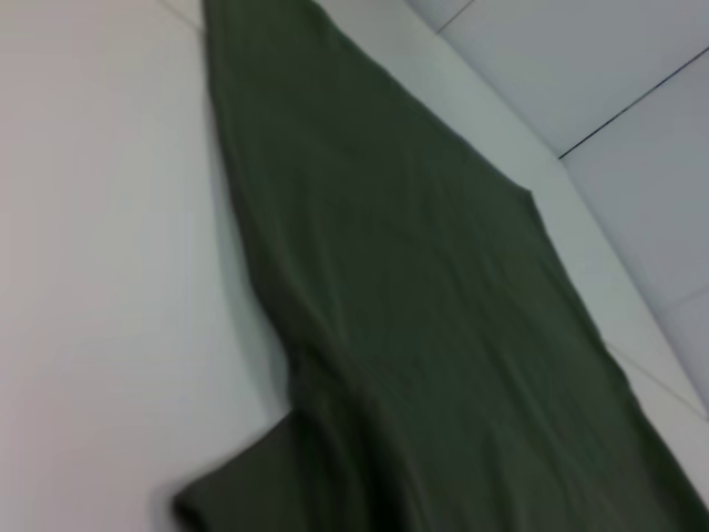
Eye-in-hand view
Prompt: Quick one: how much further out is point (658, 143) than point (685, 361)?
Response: Point (658, 143) is farther by 6.8 inches.

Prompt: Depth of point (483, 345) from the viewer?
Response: 18.1 inches or so.

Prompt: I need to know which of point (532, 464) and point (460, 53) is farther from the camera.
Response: Point (460, 53) is further away.

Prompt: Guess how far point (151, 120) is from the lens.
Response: Approximately 12.4 inches.

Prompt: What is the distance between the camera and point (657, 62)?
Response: Its depth is about 46.9 inches.

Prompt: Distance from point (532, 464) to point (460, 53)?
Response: Just about 33.4 inches.

